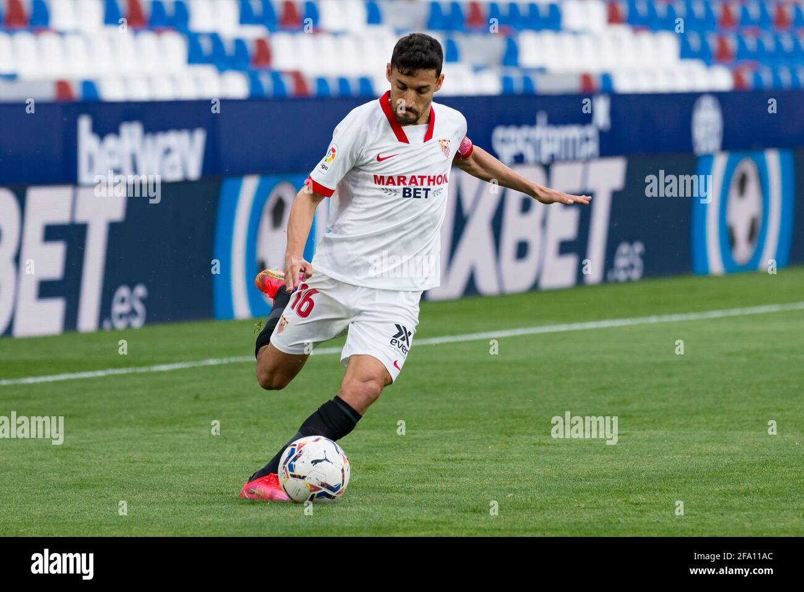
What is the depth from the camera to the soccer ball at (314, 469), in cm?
612.9
